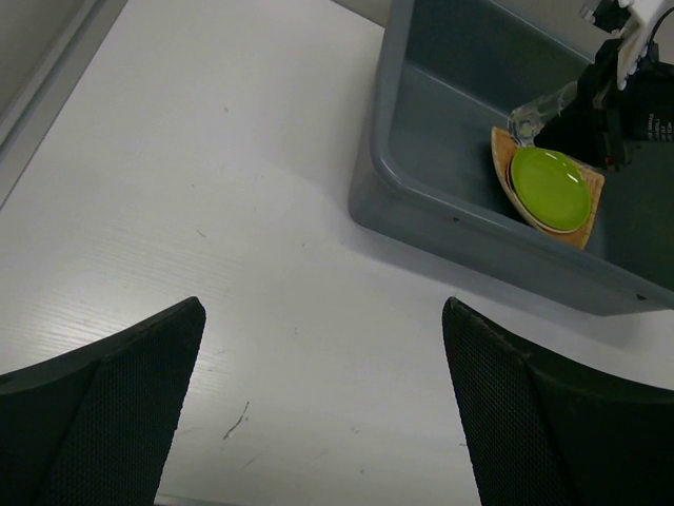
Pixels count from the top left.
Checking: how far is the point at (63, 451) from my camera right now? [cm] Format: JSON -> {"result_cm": 7.3}
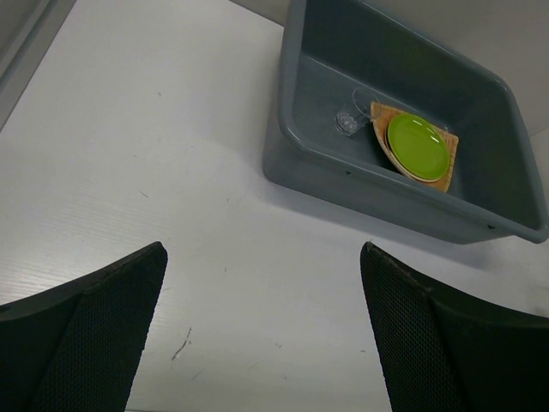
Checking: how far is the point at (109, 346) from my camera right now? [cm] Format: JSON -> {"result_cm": 9.8}
